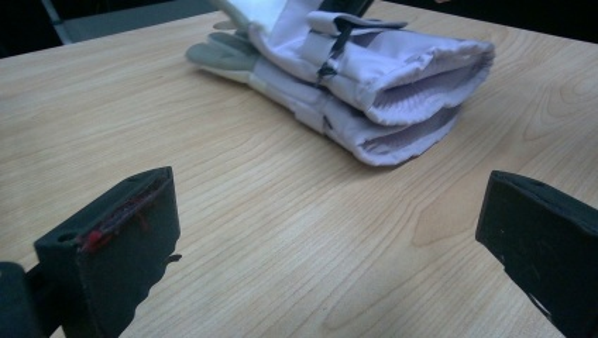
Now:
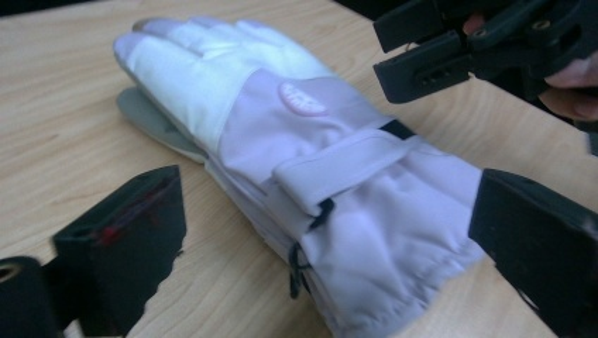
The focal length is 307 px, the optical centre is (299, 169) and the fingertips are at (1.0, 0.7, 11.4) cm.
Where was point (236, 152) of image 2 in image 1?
[284, 37]
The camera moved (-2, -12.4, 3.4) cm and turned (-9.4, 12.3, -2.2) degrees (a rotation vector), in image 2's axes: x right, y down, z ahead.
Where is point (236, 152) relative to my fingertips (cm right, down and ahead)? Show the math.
Match in image 1: (284, 37)
Lens distortion: small
Corrected for the turn = (284, 37) rotated by (9.4, -12.3, 2.2) degrees = (218, -36)
Parallax in y = -36 - 152 = -188 px
Pixels from centre = -36 - 169 = -205 px
Depth = (focal length * move down - pixels from centre * move ahead) / parallax = (307 * (-12.4) - (-205) * 3.4) / (-188) = (-3806.8 - (-697)) / (-188) = -3109.8 / (-188) = 16.5 cm
Right of the camera = (x - centre x) * depth / focal length = (236 - 299) * 16.5 / 307 = -3.4 cm
Down from the camera = (y - centre y) * depth / focal length = (152 - 169) * 16.5 / 307 = -0.9 cm
From the fingertips = (right, down, depth) - fingertips = (-3.4, -0.9, 16.5) - (1.0, 0.7, 11.4) = (-4.4, -1.6, 5.1) cm
Between the fingers? no
